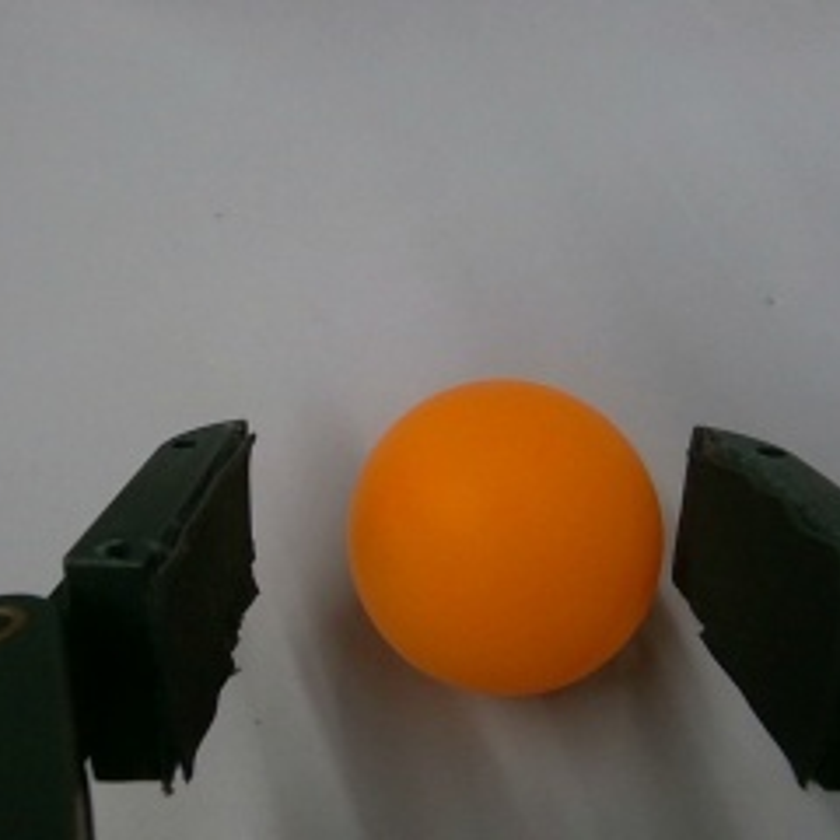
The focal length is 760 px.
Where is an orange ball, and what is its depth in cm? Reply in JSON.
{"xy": [509, 533], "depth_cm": 8.4}
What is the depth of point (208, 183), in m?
0.157
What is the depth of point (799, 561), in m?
0.071
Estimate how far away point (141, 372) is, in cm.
14.0
